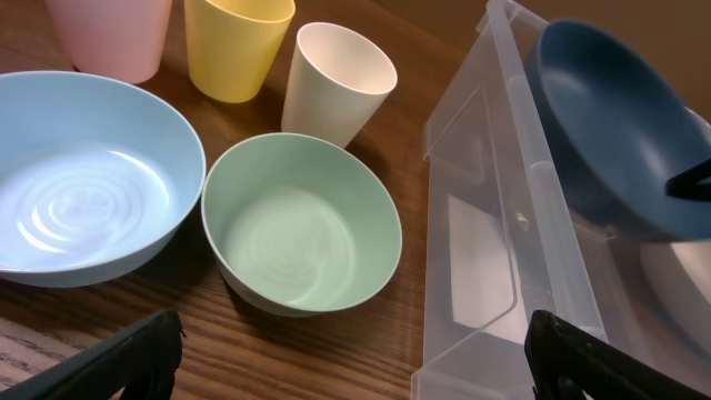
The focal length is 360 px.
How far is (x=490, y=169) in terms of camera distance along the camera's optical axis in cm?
22.7

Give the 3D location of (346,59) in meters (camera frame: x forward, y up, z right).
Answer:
(0.279, 0.110, -0.009)

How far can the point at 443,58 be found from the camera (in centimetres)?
51.4

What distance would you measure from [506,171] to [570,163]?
0.171 ft

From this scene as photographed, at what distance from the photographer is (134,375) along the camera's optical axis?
3.00 inches

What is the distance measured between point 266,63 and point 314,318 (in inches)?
7.42

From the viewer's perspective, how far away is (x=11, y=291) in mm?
168

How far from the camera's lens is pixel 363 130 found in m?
0.344

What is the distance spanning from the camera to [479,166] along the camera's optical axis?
0.796 feet

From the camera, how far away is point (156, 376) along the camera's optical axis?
84 mm

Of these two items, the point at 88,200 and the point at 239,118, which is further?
the point at 239,118

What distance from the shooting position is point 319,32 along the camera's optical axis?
0.852 feet

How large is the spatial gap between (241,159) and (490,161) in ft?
0.508

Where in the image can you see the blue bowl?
[606, 132]

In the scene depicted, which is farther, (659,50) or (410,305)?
(659,50)

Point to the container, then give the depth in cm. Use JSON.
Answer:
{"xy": [488, 222], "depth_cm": 21.1}

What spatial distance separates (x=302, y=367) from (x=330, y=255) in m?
0.073

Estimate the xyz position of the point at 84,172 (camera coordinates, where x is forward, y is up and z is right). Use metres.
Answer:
(0.209, 0.017, -0.160)
